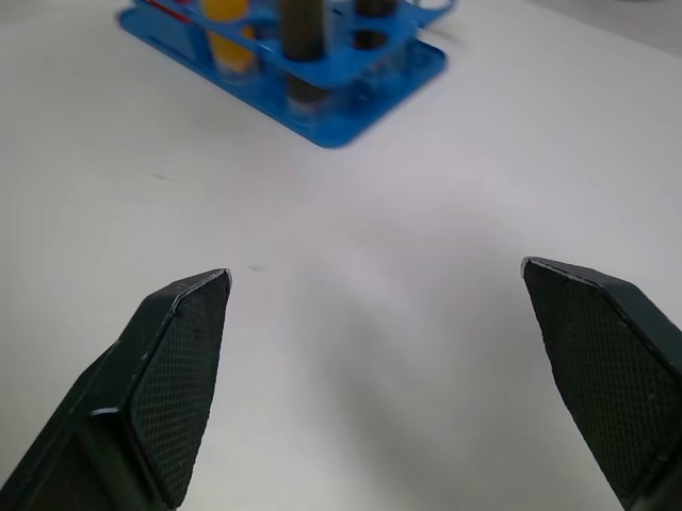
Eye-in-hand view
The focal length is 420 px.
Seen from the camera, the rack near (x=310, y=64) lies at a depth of 22.7 centimetres.
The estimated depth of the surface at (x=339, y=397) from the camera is 16.0 centimetres.
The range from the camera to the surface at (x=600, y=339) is 7.2 centimetres.
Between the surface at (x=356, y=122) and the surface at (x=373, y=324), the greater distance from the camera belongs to the surface at (x=356, y=122).
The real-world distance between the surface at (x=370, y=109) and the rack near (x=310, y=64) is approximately 5.4 centimetres.
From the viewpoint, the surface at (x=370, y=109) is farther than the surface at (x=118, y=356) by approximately 20.4 centimetres.
